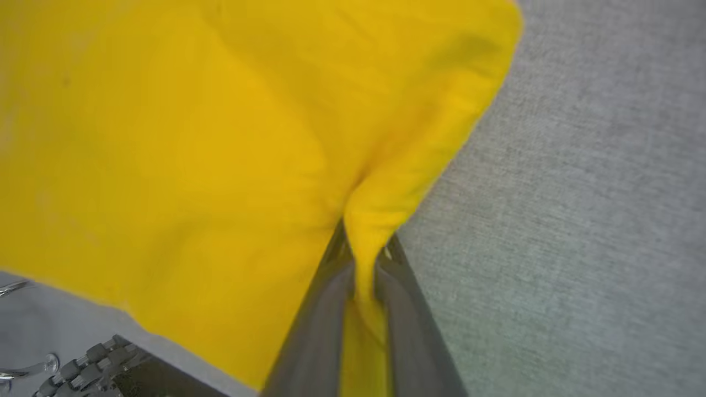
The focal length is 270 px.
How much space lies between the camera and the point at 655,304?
79 millimetres
